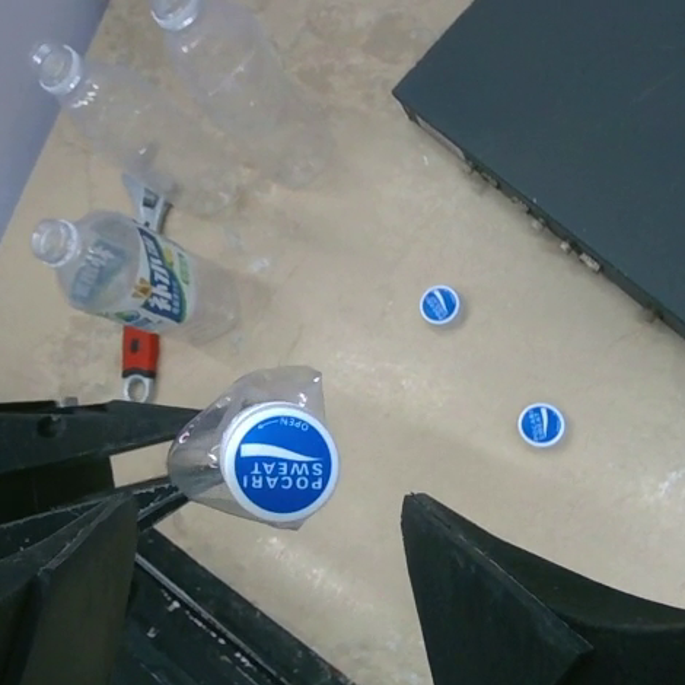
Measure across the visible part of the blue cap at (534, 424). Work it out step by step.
Physical size ~ 2.9 cm
Opposite edges: (518, 424), (564, 424)
Apparent size = 564 - 518 = 46 px
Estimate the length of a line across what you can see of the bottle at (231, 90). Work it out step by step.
Physical size ~ 6.5 cm
Opposite edges: (204, 110), (278, 58)
Apparent size = sqrt((278 - 204)**2 + (110 - 58)**2) = 90 px
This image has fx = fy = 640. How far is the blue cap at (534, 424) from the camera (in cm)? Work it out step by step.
Depth = focal length * physical size / apparent size = 640 * 2.9 / 46 = 40.3 cm
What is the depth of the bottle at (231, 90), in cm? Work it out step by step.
Depth = focal length * physical size / apparent size = 640 * 6.5 / 90 = 46.2 cm
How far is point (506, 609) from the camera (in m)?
0.083
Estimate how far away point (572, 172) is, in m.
0.406
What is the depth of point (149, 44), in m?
0.652
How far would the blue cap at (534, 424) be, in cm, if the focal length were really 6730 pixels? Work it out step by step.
Depth = focal length * physical size / apparent size = 6730 * 2.9 / 46 = 424.3 cm
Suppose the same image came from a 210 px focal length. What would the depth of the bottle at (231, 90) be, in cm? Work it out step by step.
Depth = focal length * physical size / apparent size = 210 * 6.5 / 90 = 15.2 cm
